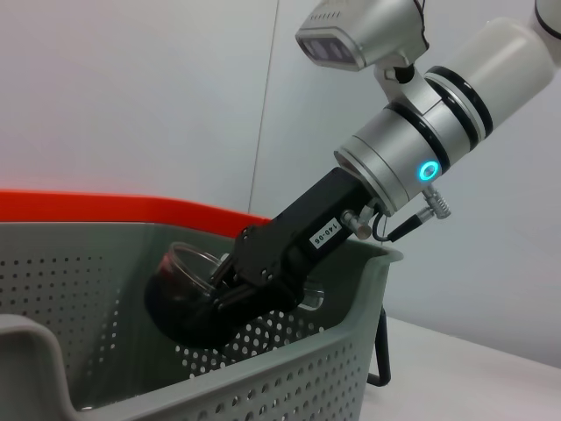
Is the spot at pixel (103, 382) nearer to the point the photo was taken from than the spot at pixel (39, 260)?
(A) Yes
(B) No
B
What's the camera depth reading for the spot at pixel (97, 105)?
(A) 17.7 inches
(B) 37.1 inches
A
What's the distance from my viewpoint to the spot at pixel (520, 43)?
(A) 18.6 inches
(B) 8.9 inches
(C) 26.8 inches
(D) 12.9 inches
D
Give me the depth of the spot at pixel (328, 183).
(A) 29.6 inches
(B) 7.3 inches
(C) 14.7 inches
C
